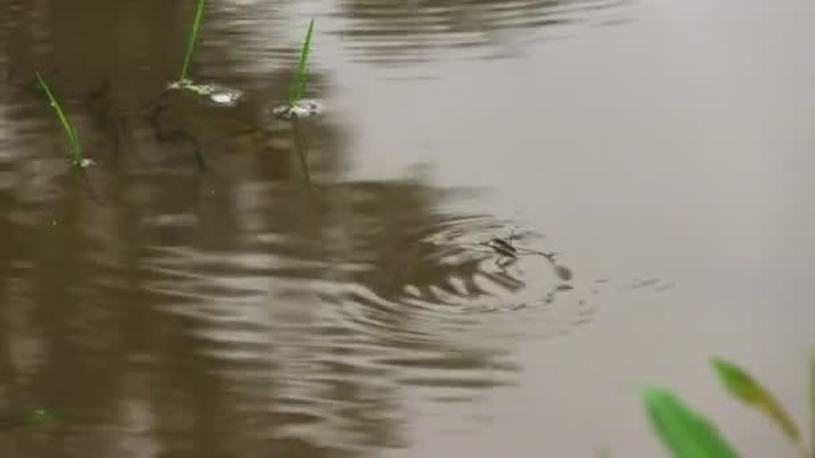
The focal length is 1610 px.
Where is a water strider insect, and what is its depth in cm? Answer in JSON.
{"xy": [518, 252], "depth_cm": 39.0}
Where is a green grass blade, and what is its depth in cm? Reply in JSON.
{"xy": [63, 122], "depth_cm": 43.1}
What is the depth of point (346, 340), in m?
0.357
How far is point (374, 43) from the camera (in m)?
0.522
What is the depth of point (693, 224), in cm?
40.1
